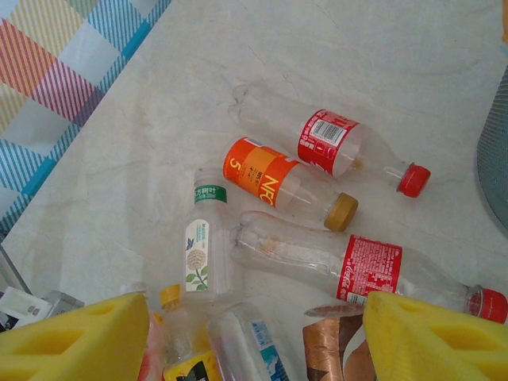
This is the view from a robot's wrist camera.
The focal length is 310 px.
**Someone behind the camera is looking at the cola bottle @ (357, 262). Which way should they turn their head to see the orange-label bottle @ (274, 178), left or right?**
Left

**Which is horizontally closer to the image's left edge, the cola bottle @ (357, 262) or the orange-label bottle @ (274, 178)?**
The orange-label bottle

